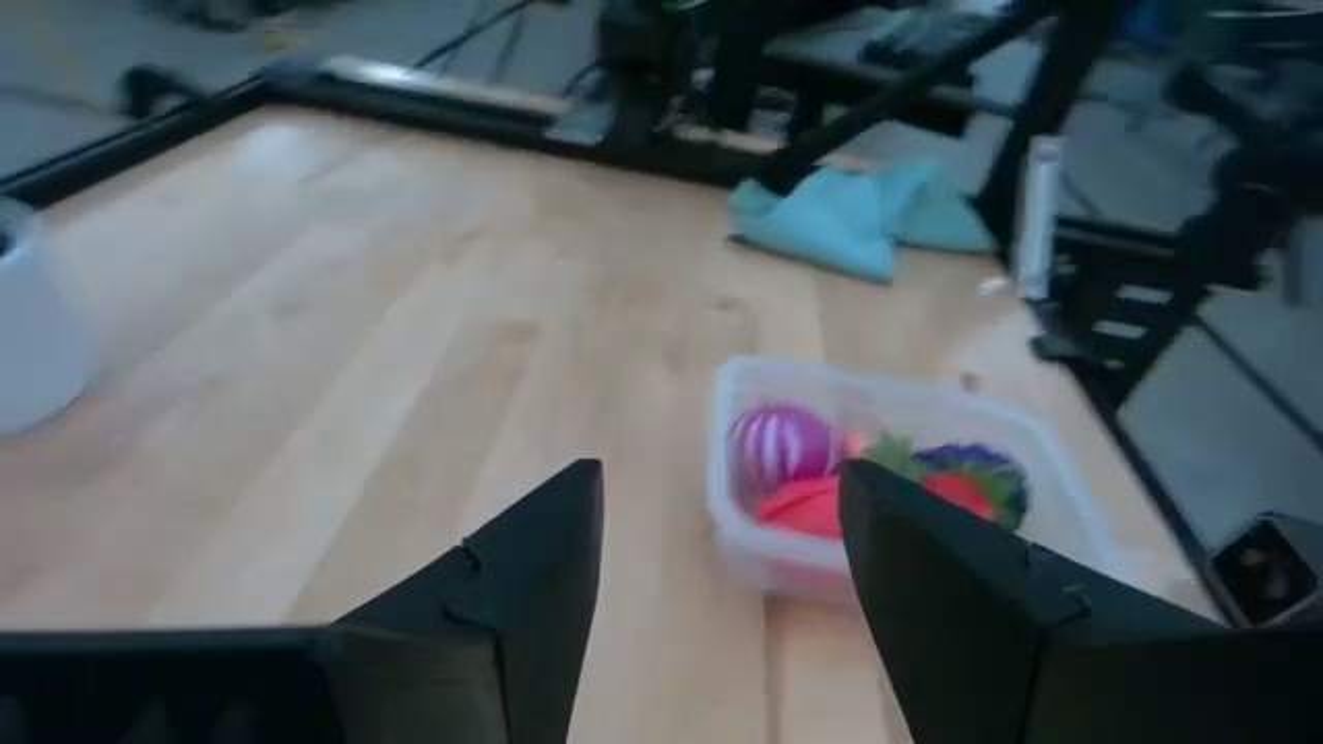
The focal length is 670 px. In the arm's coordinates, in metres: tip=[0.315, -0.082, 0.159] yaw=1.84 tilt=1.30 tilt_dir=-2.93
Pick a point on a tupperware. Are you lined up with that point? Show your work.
Tupperware: at (728, 486)
Where the gripper would land if lowered straight down: below the image
Gap right in the image ≈ 0.036 m
Gap up in the image ≈ 0.119 m
Image right, in the arm's axes = (cos(yaw), sin(yaw)) = (cos(1.84), sin(1.84)) = (-0.266, 0.964)
Image up, in the arm's axes = (-sin(yaw), cos(yaw)) = (-0.964, -0.266)
Move = gap right · image right + gap up · image up = 0.036 · (-0.266, 0.964) + 0.119 · (-0.964, -0.266) = (-0.124, 0.003) m
Goal = tip + move = (0.315, -0.082) + (-0.124, 0.003) = (0.191, -0.079) m
Distance to move = √((-0.124)² + 0.003²) = 0.124 m
Lined up (within 0.02 m)? 0.124 ≥ 0.02, so no
